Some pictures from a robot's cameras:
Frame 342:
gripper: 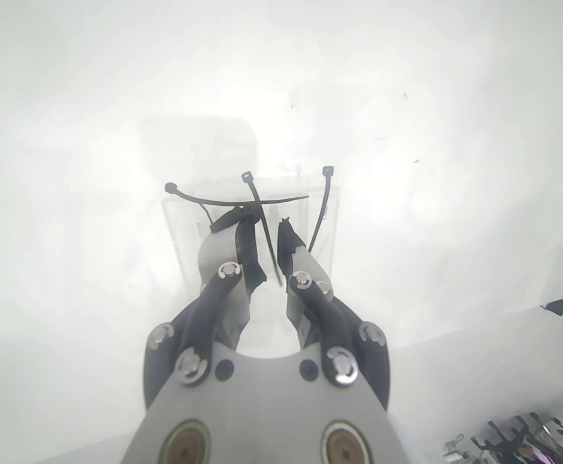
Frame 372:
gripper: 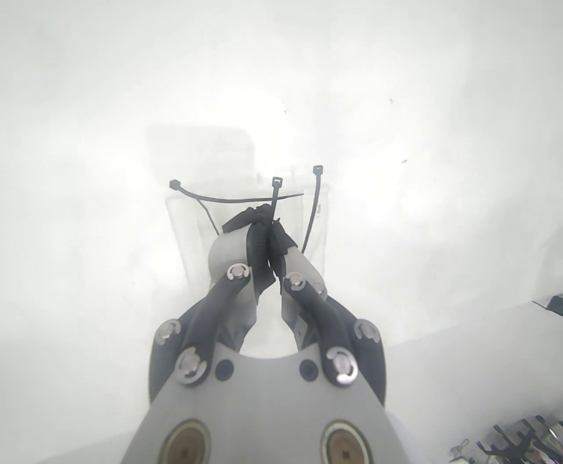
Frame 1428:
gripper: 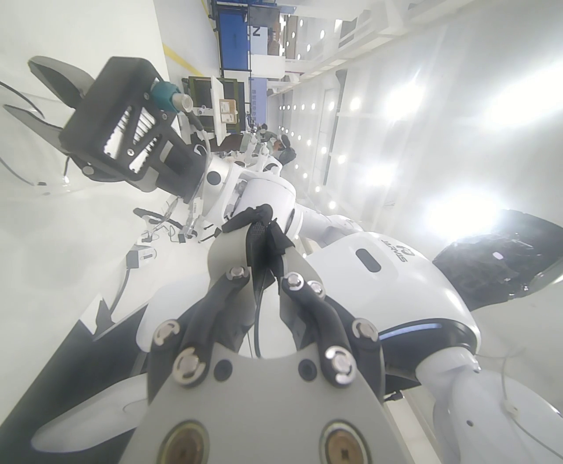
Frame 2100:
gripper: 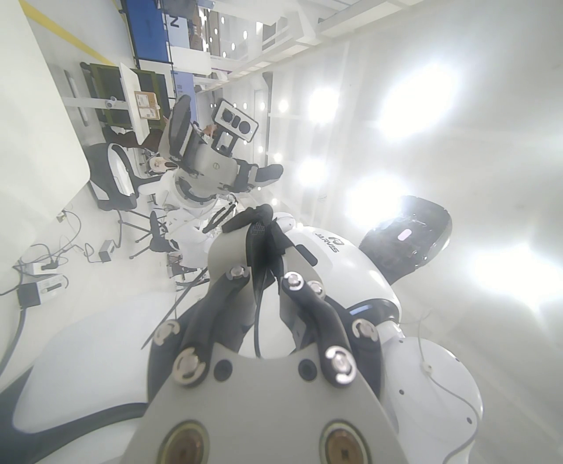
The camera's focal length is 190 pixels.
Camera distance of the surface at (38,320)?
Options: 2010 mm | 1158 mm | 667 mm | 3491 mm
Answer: 1158 mm
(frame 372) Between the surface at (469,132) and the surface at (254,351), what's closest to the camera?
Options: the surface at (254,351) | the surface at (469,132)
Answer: the surface at (469,132)
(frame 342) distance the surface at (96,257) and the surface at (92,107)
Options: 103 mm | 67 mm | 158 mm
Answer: 103 mm
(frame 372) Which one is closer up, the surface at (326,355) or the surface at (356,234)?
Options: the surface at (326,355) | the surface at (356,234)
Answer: the surface at (326,355)
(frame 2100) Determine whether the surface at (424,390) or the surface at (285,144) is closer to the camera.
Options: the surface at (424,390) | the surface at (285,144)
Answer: the surface at (424,390)
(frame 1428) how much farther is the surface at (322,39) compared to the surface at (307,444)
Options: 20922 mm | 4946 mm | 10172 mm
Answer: 4946 mm
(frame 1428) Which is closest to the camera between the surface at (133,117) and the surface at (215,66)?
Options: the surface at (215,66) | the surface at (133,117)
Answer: the surface at (133,117)
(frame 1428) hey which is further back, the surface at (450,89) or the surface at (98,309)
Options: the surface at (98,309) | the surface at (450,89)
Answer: the surface at (450,89)
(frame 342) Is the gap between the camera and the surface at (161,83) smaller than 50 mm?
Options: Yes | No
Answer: No
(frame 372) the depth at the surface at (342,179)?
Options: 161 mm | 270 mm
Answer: 161 mm
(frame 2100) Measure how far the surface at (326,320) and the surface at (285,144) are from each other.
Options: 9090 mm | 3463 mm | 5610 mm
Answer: 5610 mm
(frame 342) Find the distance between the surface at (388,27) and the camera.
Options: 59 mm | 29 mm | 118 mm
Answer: 118 mm
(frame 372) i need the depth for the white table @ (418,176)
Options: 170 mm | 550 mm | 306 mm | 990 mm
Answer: 170 mm
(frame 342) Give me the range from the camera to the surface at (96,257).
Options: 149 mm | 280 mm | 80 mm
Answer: 149 mm
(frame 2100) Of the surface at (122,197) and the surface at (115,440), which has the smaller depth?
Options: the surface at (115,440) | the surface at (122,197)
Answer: the surface at (115,440)
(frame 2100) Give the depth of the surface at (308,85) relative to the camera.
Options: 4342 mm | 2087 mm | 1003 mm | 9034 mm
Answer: 4342 mm
